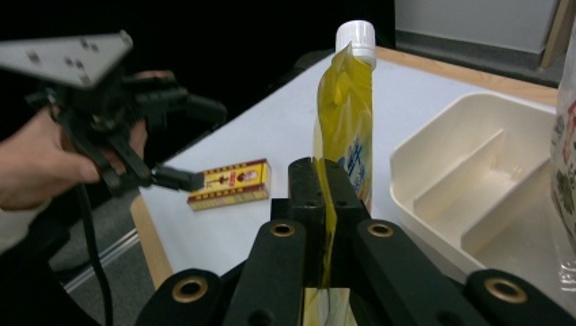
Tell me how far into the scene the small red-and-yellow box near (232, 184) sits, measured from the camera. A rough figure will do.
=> 42cm
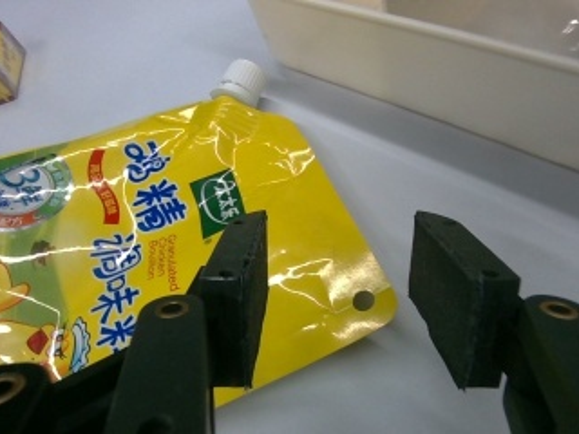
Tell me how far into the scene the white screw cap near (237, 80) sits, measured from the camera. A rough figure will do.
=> 18cm
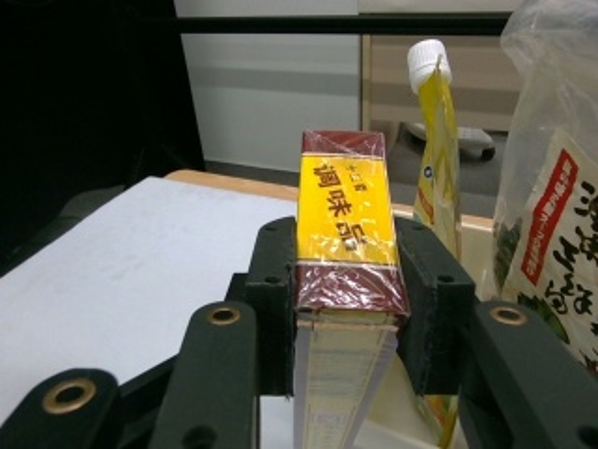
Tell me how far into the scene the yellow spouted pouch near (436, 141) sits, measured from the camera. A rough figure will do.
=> 18cm
